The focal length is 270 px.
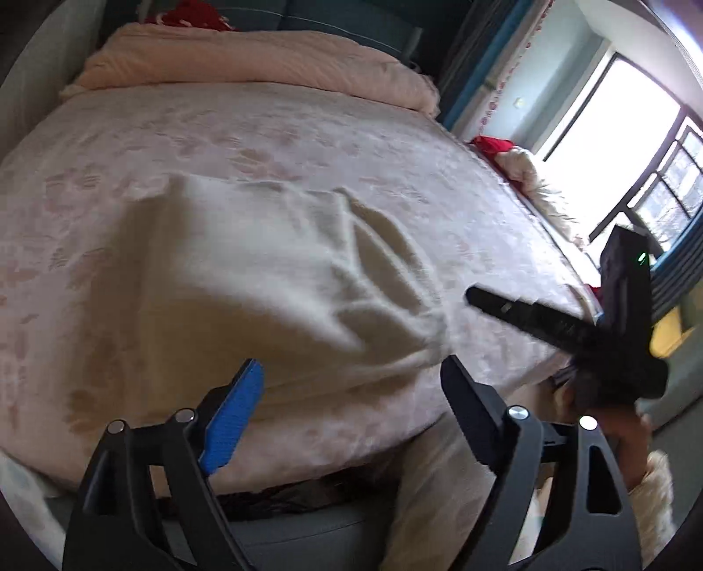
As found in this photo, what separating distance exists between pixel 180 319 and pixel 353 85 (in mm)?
1216

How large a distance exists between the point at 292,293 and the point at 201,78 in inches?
37.17

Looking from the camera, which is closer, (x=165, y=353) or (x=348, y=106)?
(x=165, y=353)

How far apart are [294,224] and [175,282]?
11.8 centimetres

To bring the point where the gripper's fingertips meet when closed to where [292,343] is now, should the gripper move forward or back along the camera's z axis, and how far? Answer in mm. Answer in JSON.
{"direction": "forward", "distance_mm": 33}

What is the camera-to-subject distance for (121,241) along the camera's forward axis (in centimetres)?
21.4

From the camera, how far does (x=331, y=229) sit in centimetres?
25.7

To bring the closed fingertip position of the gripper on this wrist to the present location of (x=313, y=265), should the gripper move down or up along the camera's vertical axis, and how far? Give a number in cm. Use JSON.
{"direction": "up", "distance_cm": 5.2}

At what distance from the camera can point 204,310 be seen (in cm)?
15.0

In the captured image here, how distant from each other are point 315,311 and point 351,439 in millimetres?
122

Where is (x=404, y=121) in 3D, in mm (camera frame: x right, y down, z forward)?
(225, -693, 975)

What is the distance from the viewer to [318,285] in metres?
0.195

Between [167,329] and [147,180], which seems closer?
[167,329]

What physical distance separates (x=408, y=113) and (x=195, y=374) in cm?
142.0

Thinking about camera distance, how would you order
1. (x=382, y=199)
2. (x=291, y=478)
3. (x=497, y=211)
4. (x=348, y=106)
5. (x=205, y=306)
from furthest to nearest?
(x=348, y=106) > (x=497, y=211) > (x=382, y=199) > (x=291, y=478) > (x=205, y=306)

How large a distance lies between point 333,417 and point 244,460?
8.3 centimetres

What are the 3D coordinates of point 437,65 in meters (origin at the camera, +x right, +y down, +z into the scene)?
(0.715, -1.813, 1.579)

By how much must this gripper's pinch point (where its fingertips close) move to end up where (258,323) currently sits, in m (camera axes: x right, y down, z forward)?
(-0.054, -0.013, 0.024)

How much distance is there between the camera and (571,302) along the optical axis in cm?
55.6

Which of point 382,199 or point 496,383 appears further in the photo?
point 382,199

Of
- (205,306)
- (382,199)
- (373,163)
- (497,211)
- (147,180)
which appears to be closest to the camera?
(205,306)

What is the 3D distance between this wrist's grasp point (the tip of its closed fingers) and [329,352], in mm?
47

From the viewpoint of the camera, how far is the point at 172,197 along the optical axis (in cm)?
20.5

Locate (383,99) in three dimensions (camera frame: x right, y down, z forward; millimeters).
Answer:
(160, -913, 1084)

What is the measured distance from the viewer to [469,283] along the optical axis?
393 mm

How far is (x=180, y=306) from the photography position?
14.9 cm

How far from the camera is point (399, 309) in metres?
0.241
